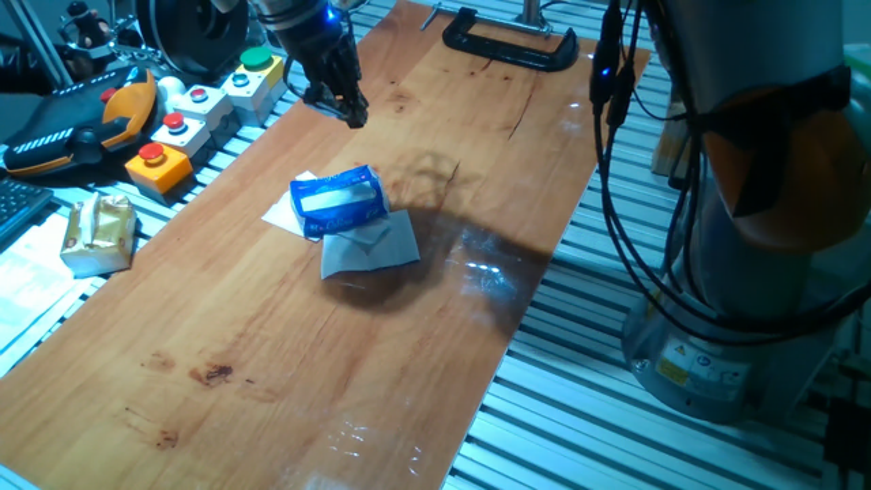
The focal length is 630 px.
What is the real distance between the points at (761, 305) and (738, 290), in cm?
2.7
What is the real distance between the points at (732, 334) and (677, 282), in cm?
7.8
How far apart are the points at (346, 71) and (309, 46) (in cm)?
7.9
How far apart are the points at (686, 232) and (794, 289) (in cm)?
12.1
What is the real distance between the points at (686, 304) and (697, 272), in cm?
3.7
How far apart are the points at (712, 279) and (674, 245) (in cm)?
6.4
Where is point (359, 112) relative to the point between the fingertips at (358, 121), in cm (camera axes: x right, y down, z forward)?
0.2, -1.2, -0.5
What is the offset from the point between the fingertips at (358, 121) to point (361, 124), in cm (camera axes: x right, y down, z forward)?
0.6, 0.7, -1.5
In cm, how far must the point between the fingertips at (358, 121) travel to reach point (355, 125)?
2.3
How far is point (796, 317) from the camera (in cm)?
65.6
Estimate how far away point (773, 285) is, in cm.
64.9
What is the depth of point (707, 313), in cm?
67.2
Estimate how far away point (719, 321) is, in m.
0.67
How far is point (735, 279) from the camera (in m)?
0.66
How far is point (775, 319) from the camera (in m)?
0.65
